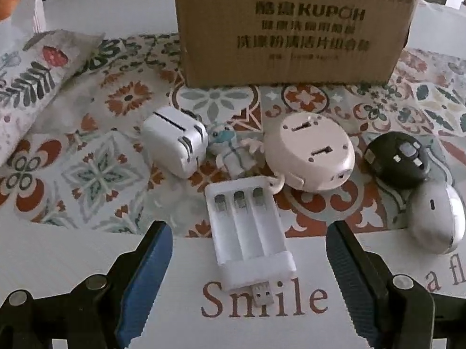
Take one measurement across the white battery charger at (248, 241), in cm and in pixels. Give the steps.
True size ≈ 4.6 cm
Endpoints: (214, 247), (284, 236)
Apparent size = √((284 - 214)² + (247 - 236)²) = 71 px
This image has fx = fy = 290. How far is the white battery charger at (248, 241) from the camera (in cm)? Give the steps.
Distance from the camera = focal length × true size / apparent size = 290 × 4.6 / 71 = 18.8 cm
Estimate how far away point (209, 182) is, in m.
0.220
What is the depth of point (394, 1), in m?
0.216
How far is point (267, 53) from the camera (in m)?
0.260
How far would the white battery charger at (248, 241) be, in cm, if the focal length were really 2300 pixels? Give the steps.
Distance from the camera = focal length × true size / apparent size = 2300 × 4.6 / 71 = 149.0 cm
